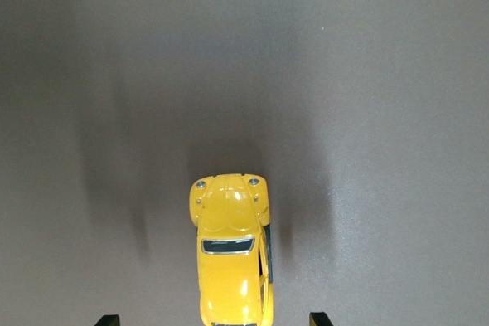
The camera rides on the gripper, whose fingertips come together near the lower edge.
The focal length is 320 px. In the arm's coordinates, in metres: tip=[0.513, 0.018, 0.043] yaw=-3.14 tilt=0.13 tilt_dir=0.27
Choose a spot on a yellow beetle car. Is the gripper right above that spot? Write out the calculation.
Yellow beetle car: at (229, 203)
Where the gripper would land: (219, 307)
Error right in the image ~ 0.005 m
Error up in the image ~ 0.056 m
Image right, in the arm's axes = (cos(yaw), sin(yaw)) = (cos(-3.14), sin(-3.14)) = (-1.000, -0.002)
Image up, in the arm's axes = (-sin(yaw), cos(yaw)) = (0.002, -1.000)
Move = error right * image right + error up * image up = 0.005 * (-1.000, -0.002) + 0.056 * (0.002, -1.000) = (-0.005, -0.056) m
New position = tip + move = (0.513, 0.018) + (-0.005, -0.056) = (0.508, -0.038) m
Distance to move = sqrt((-0.005)**2 + (-0.056)**2) = 0.056 m
Lined up (within 0.02 m)? 0.056 >= 0.02, so no
